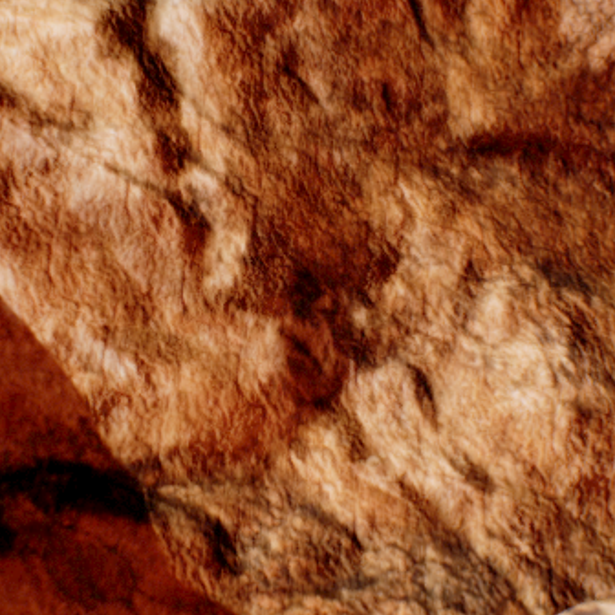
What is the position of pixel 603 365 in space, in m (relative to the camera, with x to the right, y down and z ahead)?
(2.54, 0.47, 5.54)

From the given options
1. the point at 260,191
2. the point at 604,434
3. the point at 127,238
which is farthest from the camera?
the point at 604,434

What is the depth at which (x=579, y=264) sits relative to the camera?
576cm

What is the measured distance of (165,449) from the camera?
440 centimetres

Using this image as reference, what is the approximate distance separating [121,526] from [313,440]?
1.63 meters

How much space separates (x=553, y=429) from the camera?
5328 mm

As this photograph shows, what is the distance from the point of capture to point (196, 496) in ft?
14.7

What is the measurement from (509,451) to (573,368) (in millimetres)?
895

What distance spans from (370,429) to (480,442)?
3.07 ft

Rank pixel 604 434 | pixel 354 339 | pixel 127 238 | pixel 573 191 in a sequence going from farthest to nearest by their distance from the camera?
pixel 573 191 → pixel 604 434 → pixel 354 339 → pixel 127 238

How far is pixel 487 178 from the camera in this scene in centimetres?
543

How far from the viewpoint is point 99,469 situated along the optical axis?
415 centimetres

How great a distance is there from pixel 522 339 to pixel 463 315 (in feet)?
1.81

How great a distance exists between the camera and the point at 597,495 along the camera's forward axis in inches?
217

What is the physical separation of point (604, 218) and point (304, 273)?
3.25m

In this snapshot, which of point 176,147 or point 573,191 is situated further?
point 573,191

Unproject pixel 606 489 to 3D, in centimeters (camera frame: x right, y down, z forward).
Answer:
(251, 152, 553)

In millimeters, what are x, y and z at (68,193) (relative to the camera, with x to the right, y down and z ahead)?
(-1747, -839, 4033)

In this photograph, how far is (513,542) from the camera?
5258 mm

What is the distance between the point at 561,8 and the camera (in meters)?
5.48

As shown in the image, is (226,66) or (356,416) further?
(356,416)

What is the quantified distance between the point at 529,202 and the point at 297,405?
2.85 m

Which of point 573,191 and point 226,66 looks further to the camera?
point 573,191
